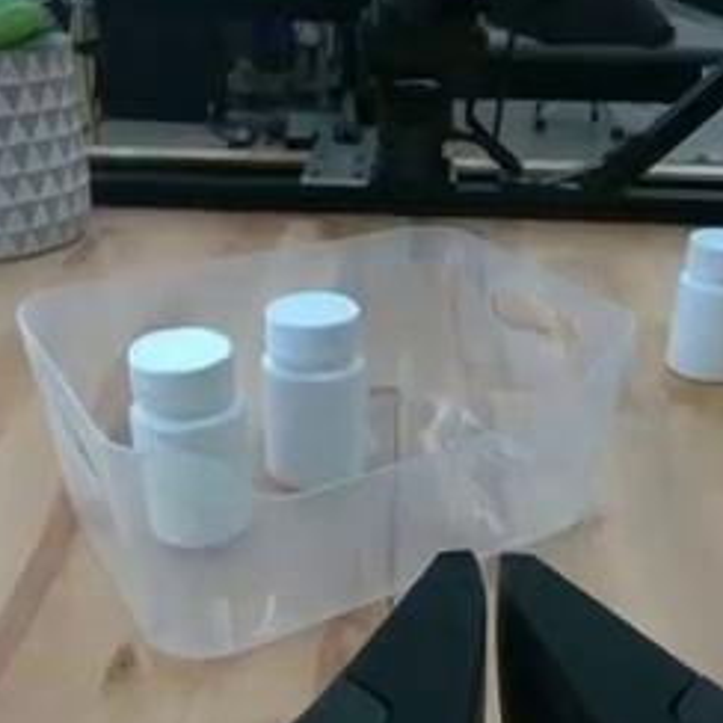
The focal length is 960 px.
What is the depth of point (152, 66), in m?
1.069
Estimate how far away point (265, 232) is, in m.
0.698
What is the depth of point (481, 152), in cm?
77.8
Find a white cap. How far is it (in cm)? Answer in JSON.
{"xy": [179, 360], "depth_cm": 31.6}
